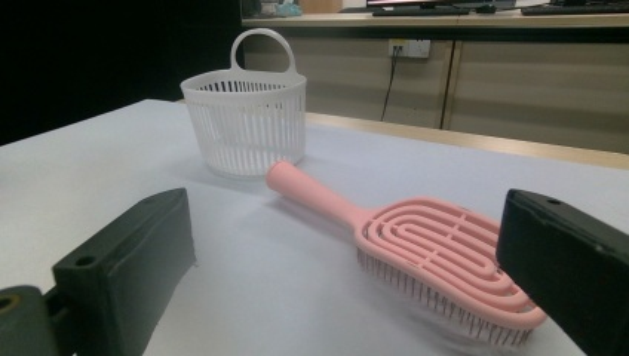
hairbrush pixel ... x=416, y=241
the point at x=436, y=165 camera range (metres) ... 0.352
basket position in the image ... x=247, y=123
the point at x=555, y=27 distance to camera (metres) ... 0.881
